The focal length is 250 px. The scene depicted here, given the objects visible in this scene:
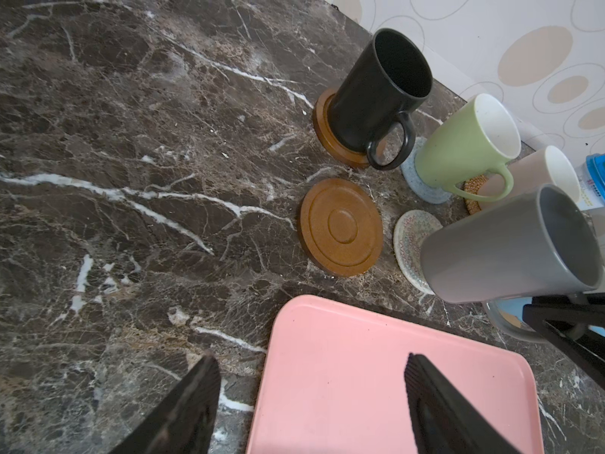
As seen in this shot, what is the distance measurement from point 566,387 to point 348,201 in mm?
451

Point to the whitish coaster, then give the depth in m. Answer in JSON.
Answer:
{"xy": [410, 240], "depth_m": 0.329}

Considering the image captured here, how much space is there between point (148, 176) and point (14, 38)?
0.15m

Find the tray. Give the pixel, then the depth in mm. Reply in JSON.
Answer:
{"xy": [385, 393], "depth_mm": 261}

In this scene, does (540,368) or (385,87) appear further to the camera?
(540,368)

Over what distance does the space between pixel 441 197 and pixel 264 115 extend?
279 millimetres

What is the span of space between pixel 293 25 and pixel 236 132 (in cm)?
19.9

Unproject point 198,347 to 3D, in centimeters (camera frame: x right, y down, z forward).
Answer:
(-8.5, 9.2, 21.3)

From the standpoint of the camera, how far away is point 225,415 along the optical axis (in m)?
0.21

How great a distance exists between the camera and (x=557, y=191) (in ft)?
0.65

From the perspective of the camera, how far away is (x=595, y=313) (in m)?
0.17

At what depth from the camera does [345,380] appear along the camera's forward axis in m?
0.25

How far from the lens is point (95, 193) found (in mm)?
216

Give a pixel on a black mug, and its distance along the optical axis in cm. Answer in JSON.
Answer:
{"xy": [377, 90], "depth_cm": 25.2}

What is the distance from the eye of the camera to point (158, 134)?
248 millimetres

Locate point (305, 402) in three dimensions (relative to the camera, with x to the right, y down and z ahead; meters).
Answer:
(0.003, 0.148, 0.229)

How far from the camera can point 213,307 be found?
224 millimetres

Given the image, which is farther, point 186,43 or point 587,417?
point 587,417

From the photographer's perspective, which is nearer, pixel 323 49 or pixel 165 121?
pixel 165 121

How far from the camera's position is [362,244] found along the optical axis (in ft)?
0.96
